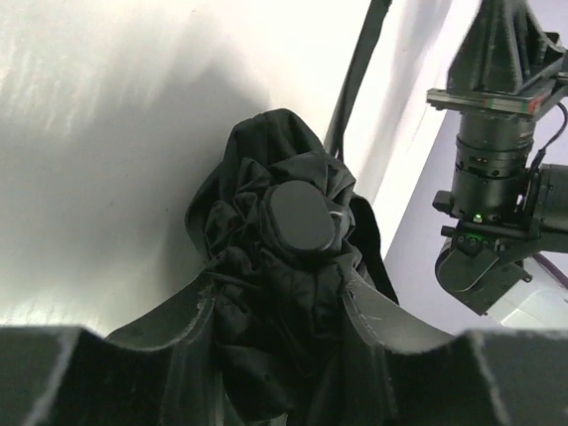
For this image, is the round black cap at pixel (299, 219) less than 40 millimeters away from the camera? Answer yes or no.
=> No
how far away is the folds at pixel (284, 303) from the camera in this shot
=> Approximately 98 millimeters
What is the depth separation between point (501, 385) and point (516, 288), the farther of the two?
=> Approximately 301 millimeters
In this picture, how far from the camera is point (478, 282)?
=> Approximately 339 millimeters
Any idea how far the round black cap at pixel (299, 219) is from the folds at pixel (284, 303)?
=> Approximately 22 millimeters
